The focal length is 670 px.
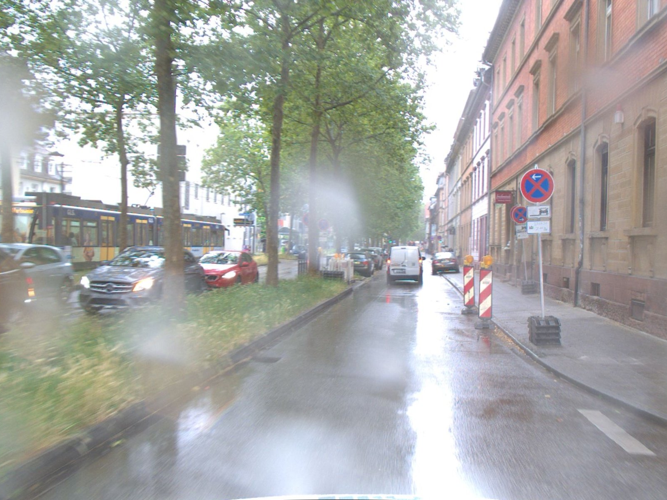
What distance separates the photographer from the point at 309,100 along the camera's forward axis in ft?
79.8

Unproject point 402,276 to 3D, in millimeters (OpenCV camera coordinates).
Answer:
(3250, 1198, 31723)

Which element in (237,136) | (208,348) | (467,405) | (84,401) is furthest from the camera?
(237,136)

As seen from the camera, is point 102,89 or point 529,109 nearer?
point 102,89

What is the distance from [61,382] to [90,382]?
1.17 feet

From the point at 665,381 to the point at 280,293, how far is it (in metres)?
10.1

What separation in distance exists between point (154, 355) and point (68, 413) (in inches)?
73.7

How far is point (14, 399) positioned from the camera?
205 inches

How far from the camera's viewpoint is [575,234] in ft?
60.0

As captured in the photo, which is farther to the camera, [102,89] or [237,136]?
[237,136]

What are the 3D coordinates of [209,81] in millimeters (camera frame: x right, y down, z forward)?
(-1982, -2563, 10700)

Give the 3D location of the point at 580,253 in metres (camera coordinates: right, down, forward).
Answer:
(6.56, 0.11, 17.81)

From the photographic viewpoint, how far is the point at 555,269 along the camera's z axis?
67.9ft

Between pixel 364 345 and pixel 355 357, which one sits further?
pixel 364 345

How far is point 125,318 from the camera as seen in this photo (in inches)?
456

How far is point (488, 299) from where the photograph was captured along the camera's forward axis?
587 inches

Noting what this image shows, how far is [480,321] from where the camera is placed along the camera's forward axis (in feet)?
49.1

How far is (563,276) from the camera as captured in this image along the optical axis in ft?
64.2

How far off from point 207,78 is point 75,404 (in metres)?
7.29

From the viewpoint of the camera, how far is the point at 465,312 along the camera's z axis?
60.3 ft

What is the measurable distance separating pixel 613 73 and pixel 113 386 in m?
7.41

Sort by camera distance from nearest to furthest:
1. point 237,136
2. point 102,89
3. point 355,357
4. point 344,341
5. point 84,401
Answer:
point 84,401
point 355,357
point 344,341
point 102,89
point 237,136

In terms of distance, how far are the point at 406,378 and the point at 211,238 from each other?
43.5 meters
